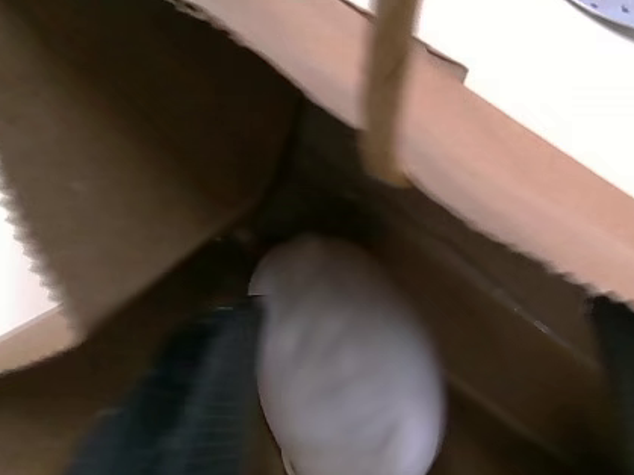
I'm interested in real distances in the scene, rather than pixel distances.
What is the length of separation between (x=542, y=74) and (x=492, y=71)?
3.5 centimetres

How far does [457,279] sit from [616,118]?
0.215 m

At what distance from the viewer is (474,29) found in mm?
352

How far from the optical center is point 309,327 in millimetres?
144

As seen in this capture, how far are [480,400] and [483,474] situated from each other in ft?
0.078

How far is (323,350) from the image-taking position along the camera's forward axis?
0.473 ft

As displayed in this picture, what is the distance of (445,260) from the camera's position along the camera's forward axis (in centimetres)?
18.9

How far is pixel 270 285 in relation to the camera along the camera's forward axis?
143mm

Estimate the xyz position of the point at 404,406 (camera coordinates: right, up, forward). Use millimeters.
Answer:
(22, -42, 146)

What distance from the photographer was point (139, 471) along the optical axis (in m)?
0.062

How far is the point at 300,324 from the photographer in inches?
5.63

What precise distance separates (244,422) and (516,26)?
34.9 cm

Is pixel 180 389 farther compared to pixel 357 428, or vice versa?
pixel 357 428

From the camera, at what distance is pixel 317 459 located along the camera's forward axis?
0.486ft

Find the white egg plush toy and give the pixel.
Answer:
(348, 371)

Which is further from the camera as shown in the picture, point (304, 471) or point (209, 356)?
point (304, 471)

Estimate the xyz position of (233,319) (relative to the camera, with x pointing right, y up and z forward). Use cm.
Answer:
(-1.2, -1.2, 8.6)
